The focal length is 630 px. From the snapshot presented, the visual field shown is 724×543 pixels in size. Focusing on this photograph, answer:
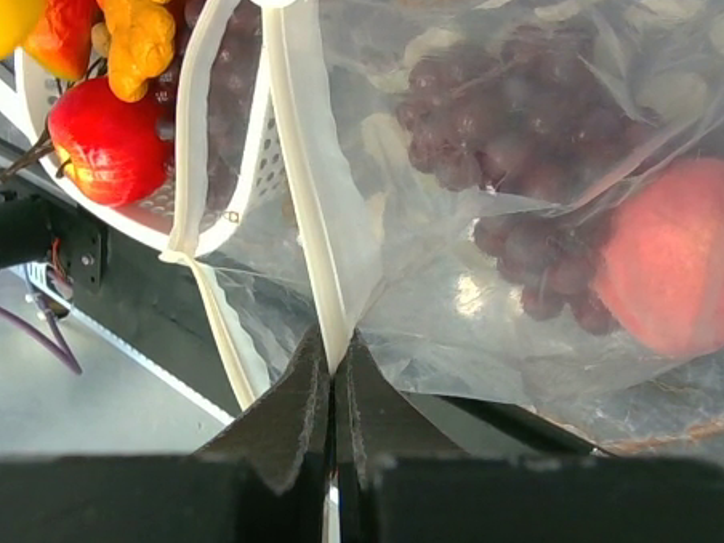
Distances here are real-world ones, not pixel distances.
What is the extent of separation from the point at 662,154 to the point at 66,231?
0.521 meters

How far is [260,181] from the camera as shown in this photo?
13.26 inches

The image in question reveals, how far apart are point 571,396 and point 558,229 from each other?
3.79 inches

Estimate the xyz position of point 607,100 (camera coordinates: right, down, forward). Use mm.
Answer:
(113, -79, 288)

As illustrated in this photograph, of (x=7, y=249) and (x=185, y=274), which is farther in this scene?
(x=7, y=249)

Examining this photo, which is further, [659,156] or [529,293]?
[529,293]

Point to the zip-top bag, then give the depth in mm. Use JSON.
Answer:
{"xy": [555, 45], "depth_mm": 294}

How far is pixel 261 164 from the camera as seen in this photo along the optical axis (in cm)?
33.0

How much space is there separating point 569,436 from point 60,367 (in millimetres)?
551

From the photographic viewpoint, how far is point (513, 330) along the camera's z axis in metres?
0.351

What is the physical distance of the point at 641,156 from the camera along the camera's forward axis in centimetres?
28.5

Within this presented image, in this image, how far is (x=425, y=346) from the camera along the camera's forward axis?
38.1cm

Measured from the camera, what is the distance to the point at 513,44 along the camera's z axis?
0.991 ft

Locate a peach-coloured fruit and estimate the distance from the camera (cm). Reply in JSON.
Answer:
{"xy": [691, 260], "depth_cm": 27.6}

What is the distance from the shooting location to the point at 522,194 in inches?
12.23

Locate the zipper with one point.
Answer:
(300, 140)

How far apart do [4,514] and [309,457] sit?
0.154 ft

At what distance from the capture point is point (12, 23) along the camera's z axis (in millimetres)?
278

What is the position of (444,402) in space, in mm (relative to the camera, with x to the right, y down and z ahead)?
(51, 82, 395)

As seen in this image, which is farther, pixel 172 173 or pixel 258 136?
pixel 172 173
